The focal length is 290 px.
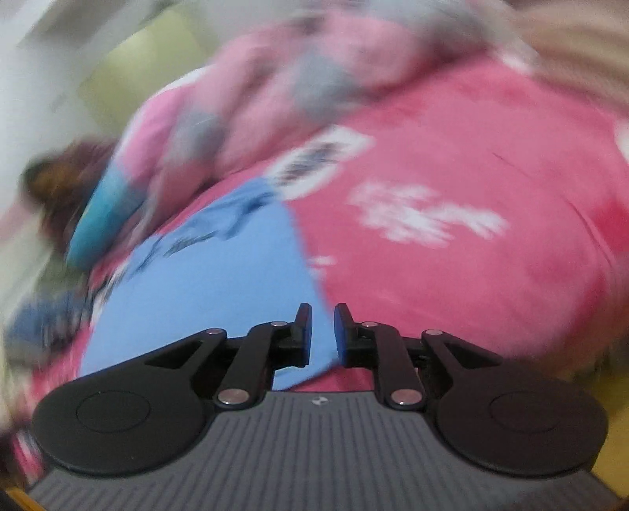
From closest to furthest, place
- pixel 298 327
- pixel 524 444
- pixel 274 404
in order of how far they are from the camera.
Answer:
pixel 524 444
pixel 274 404
pixel 298 327

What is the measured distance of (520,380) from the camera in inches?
2.11

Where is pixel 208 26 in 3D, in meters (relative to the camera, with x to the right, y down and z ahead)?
(-0.818, -1.615, 1.621)

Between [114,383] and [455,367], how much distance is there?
0.09 metres

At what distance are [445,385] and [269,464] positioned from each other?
4.7 cm

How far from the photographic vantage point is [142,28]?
142.1 centimetres

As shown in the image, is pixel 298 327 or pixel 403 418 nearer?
pixel 403 418

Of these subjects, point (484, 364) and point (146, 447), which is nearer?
point (146, 447)

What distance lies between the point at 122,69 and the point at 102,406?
88.24 inches

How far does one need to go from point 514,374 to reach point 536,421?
1.9 centimetres

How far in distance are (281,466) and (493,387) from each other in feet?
0.16

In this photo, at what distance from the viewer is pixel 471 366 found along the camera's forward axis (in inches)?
2.78

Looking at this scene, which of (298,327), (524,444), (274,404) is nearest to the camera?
(524,444)

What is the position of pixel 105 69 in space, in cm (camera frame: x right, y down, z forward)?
(-142.7, -116.0, 130.0)

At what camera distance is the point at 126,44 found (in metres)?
1.35

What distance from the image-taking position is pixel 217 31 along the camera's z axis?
1649 millimetres

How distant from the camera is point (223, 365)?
0.260ft

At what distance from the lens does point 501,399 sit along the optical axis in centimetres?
4.9

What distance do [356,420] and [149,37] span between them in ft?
7.88

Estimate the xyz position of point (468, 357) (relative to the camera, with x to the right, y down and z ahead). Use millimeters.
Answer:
(44, 33, 74)

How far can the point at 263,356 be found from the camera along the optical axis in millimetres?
75

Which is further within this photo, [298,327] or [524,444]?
[298,327]

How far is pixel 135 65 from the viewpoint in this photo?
4.779 ft
